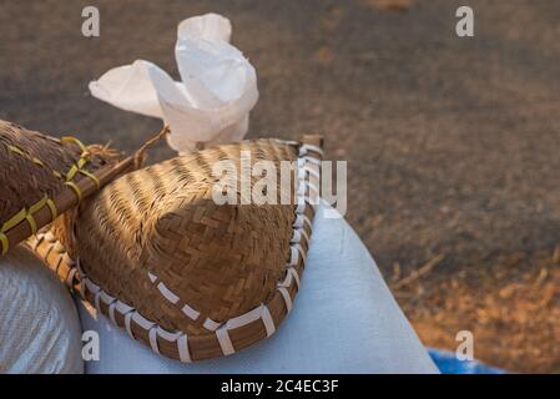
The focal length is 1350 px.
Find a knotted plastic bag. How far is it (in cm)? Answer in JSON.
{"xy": [197, 89], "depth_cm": 167.6}
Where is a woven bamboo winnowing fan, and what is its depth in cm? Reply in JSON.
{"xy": [192, 251], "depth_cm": 137.1}
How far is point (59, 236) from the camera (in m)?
1.62
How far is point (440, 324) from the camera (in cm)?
245.5
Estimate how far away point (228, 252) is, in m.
1.38
